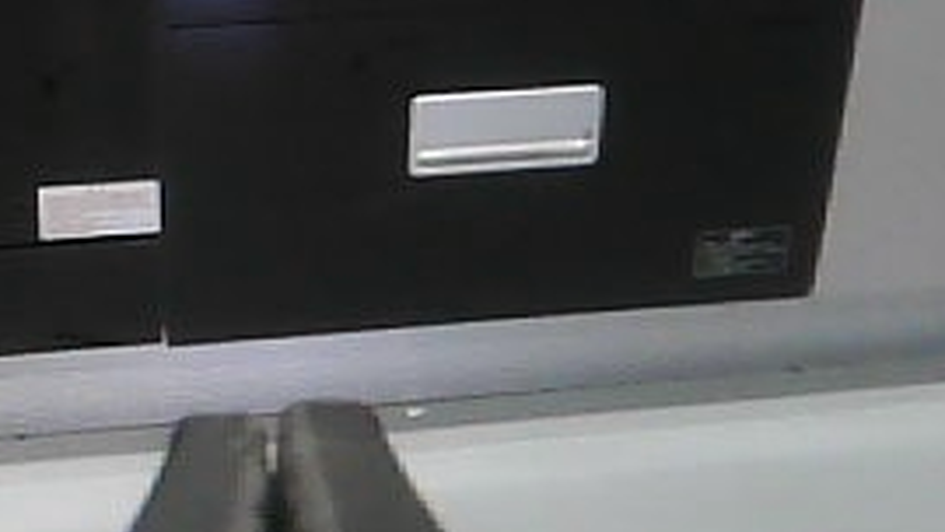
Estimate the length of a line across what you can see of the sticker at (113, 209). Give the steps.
Actual size ≈ 10.0 cm
Edges: (38, 214), (157, 207)
Size in pixels = √((157 - 38)² + (214 - 207)²) = 119 px
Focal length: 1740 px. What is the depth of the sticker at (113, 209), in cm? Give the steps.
Distance = focal length × actual size / size in pixels = 1740 × 10.0 / 119 = 146.2 cm
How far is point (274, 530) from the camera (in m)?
0.08
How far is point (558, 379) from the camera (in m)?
1.68
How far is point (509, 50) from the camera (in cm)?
146.0
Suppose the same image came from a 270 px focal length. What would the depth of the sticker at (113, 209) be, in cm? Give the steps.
Distance = focal length × actual size / size in pixels = 270 × 10.0 / 119 = 22.7 cm
